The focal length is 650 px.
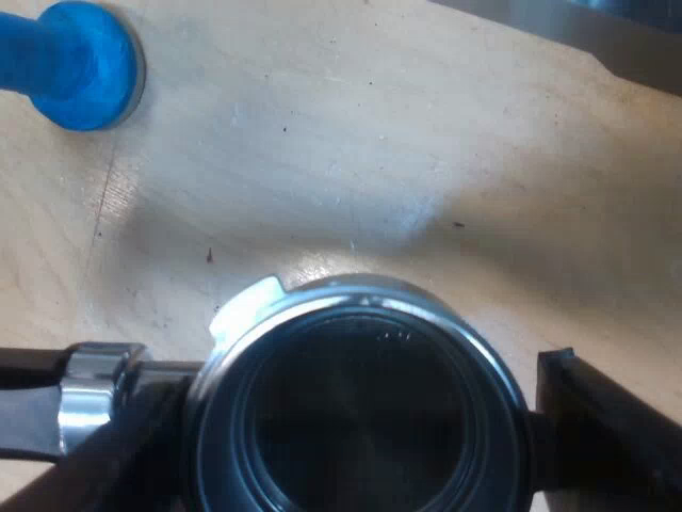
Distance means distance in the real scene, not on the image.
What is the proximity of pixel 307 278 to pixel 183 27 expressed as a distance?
111 millimetres

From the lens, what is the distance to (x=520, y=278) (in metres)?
0.240

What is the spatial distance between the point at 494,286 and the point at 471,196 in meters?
0.034

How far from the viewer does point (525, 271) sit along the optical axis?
0.239 meters

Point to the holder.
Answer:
(357, 303)

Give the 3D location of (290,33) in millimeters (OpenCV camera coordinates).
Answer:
(-23, -89, 249)

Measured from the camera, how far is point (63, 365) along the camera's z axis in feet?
0.445

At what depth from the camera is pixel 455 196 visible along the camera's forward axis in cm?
24.2

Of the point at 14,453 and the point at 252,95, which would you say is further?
the point at 252,95

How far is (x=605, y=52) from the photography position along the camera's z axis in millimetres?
204

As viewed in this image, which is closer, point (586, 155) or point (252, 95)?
point (586, 155)

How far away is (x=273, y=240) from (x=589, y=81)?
5.14 inches

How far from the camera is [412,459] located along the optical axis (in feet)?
0.411

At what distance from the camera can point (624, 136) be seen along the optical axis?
22.4cm

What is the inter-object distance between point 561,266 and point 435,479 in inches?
5.19

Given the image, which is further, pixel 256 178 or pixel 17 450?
pixel 256 178

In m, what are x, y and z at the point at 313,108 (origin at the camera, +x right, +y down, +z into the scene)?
(-0.014, -0.061, 0.251)

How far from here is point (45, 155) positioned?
0.285 meters
